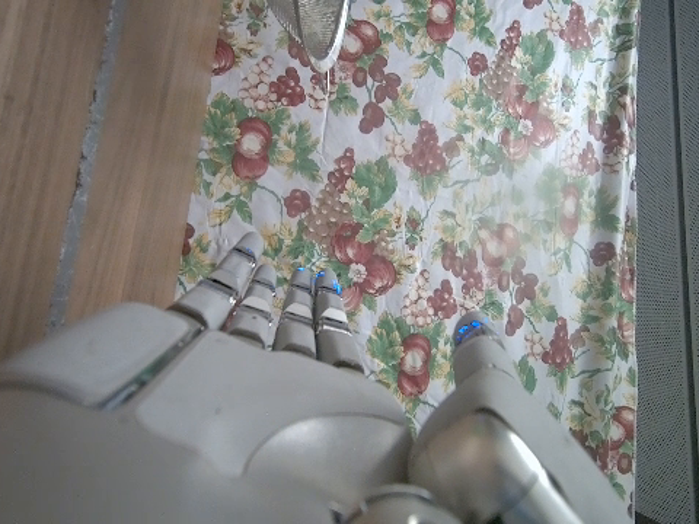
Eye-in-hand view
what depth is the spot at (391, 304) at

The range from the camera to the spot at (391, 304) is 53.4 centimeters.

Does the gap between the lens and the spot at (128, 214) exceed 13 centimeters? True or false?

true

Do you think the spot at (144, 76) or the spot at (348, 104) is closer to the camera?

Of the spot at (144, 76) and the spot at (348, 104), nearest the camera position is the spot at (144, 76).

